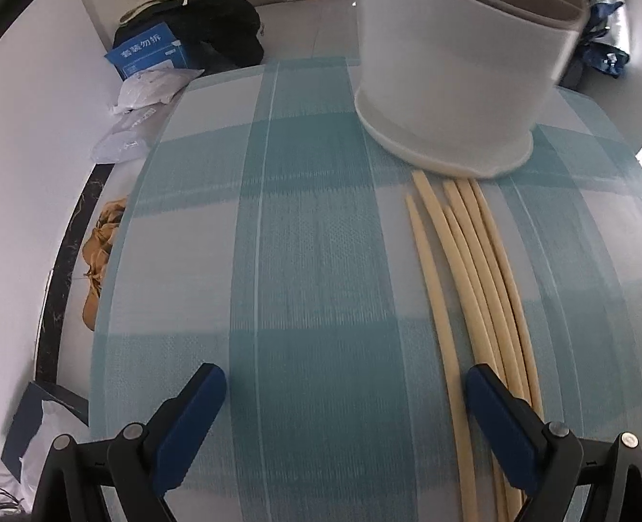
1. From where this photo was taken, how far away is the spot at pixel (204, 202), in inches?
6.1 in
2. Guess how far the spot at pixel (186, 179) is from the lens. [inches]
6.5 in
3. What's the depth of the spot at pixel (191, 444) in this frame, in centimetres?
7.3 cm
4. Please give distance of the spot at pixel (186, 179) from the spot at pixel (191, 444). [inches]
5.8 in
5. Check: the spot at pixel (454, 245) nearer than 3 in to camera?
no
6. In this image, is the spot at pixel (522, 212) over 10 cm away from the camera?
yes
